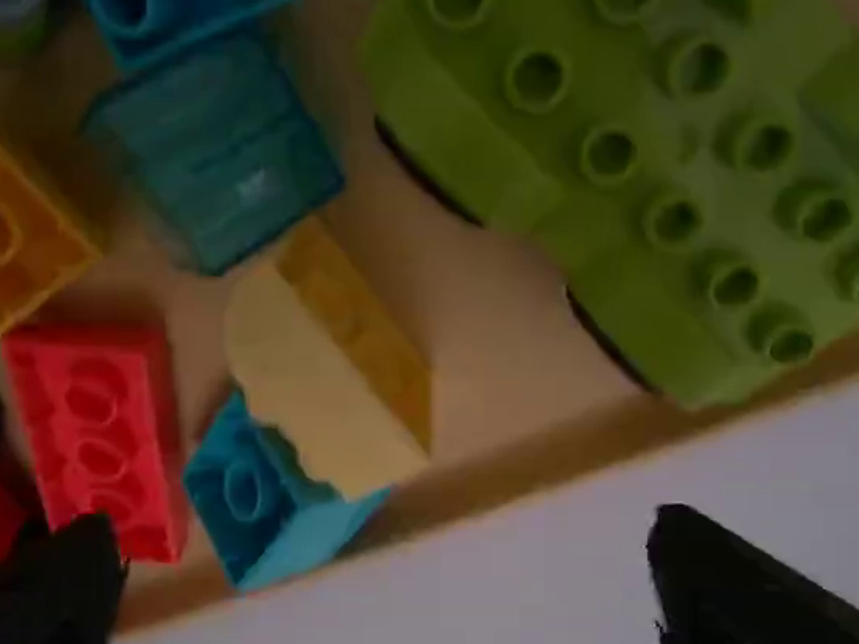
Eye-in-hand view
(1) Dragging a cursor across the photo from the left edge to the right edge, which would it pass first, the red block at pixel (91, 384) or the pale yellow block at pixel (328, 372)?
Solution: the red block
(2) To move the pale yellow block at pixel (328, 372) onto the spot of the red block at pixel (91, 384) by the shortest path, which way does it go in the image, left or right?
Solution: left
(3) If the image is split into two equal columns numbered 0 and 1 from the left, which holds the small blue block at pixel (275, 524), column 0 or column 1?
Solution: column 0
(4) If this image were a map with north pointing up, which of the small blue block at pixel (275, 524) or the red block at pixel (91, 384) would lie further north?
Solution: the red block
